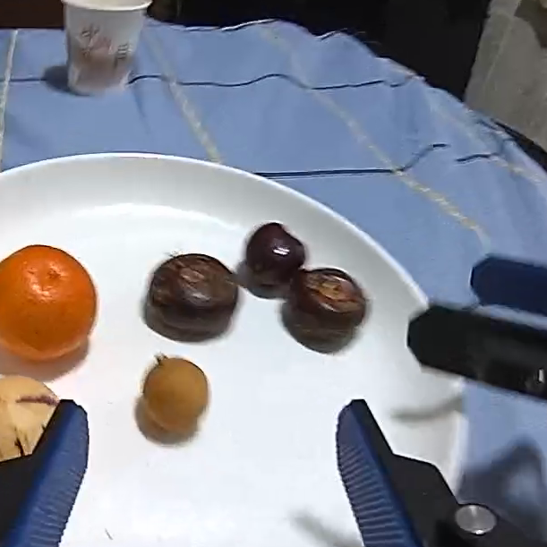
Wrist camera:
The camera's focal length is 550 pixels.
**Question:** Ignoring the half of the frame that the pale striped fruit seen at column 0, row 422 is missing from, which half remains to look at, right or left?
**Answer:** left

**Question:** To bring the pale striped fruit seen at column 0, row 422 horizontally closer to the largest, is moving it leftward in the image the wrong way?
**Answer:** yes

**Question:** If the camera turned toward the paper cup and badly overshot, from which edge of the view would the paper cup leave, right or left?
**Answer:** right

**Question:** Does reaching the small tan fruit seen at column 175, row 396 with the camera take a longer move than reaching the paper cup?
**Answer:** no

**Question:** Of the two ends of the x-interval covering the largest and the paper cup, which, right or left, is set by the largest?
**Answer:** right

